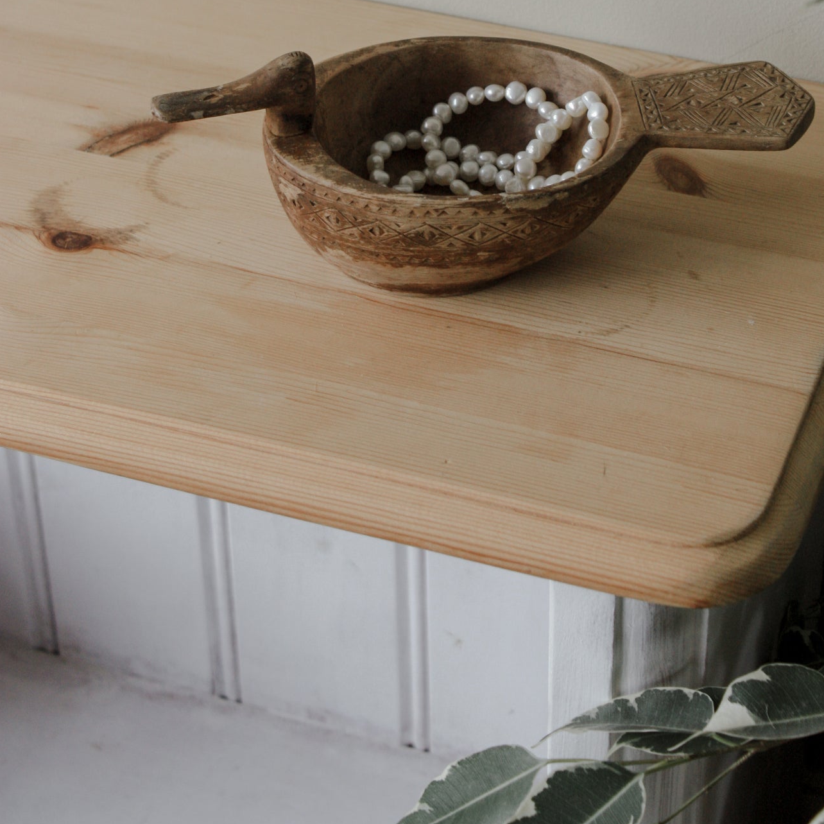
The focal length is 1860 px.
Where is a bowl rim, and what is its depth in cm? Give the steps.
Location: (365, 187)
Edge pixels: (267, 145), (640, 120)
Apparent size = sqrt((640 - 267)**2 + (145 - 120)**2) = 374 px
Real size ~ 16.2 cm
Depth = focal length * real size / apparent size = 1860 * 16.2 / 374 = 80.6 cm
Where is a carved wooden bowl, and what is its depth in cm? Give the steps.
Location: (486, 222)
Edge pixels: (158, 116), (808, 122)
Apparent size = sqrt((808 - 158)**2 + (122 - 116)**2) = 650 px
Real size ~ 28.9 cm
Depth = focal length * real size / apparent size = 1860 * 28.9 / 650 = 82.7 cm
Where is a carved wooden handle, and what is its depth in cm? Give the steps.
Location: (725, 108)
Edge pixels: (638, 105), (814, 109)
Apparent size = sqrt((814 - 638)**2 + (109 - 105)**2) = 176 px
Real size ~ 8.1 cm
Depth = focal length * real size / apparent size = 1860 * 8.1 / 176 = 85.6 cm
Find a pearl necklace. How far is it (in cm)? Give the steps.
Location: (484, 161)
Edge pixels: (368, 166), (606, 124)
Apparent size = sqrt((606 - 368)**2 + (166 - 124)**2) = 242 px
Real size ~ 11.9 cm
Depth = focal length * real size / apparent size = 1860 * 11.9 / 242 = 91.5 cm
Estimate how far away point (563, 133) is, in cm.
90.6
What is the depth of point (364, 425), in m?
0.763
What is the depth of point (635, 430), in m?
0.766
